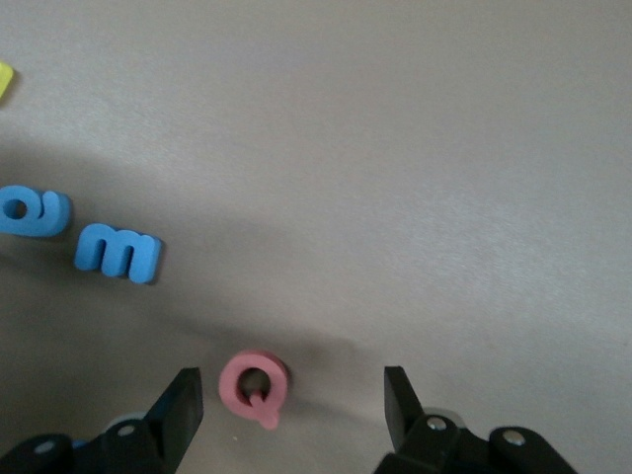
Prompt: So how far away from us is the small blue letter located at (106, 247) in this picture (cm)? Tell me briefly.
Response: About 18.9 cm.

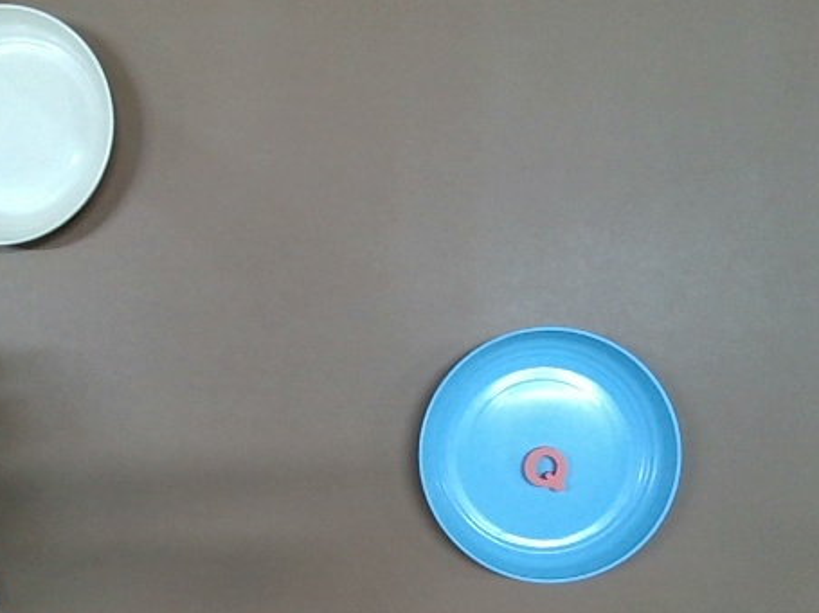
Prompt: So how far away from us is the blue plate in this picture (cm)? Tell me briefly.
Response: About 55.0 cm.

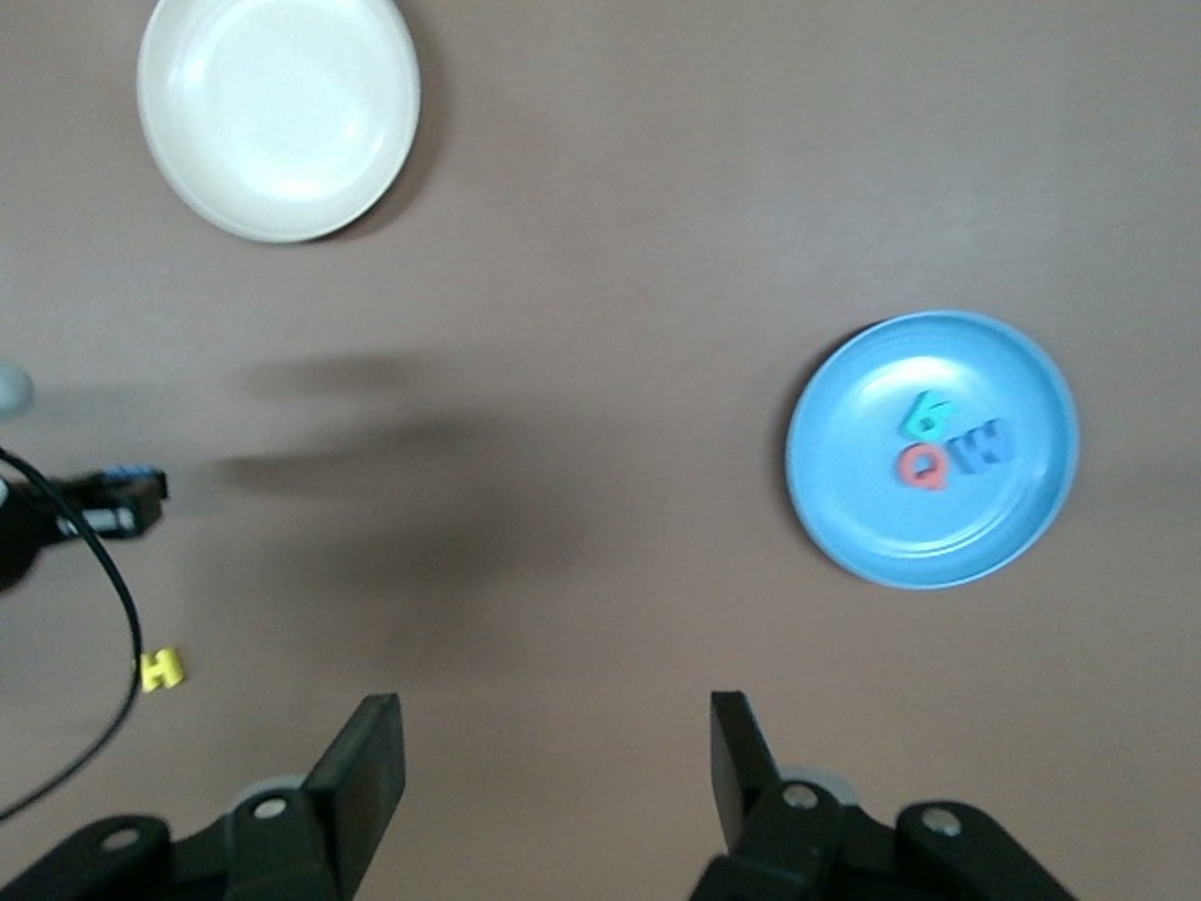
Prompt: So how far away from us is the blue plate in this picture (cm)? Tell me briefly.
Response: About 52.0 cm.

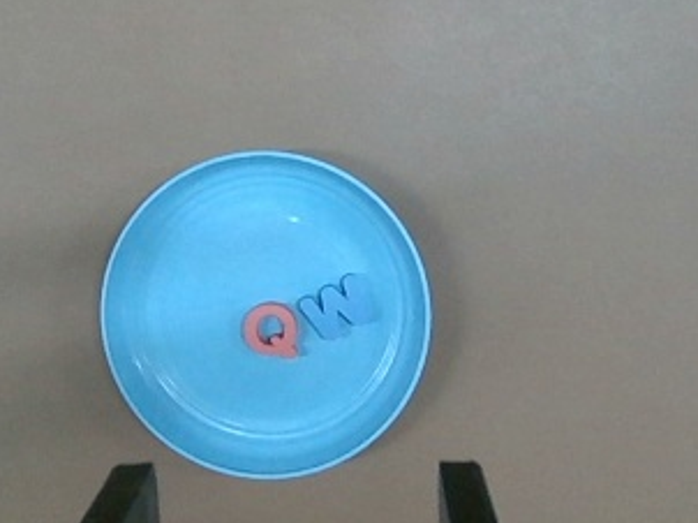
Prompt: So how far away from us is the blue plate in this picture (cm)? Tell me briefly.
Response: About 54.9 cm.

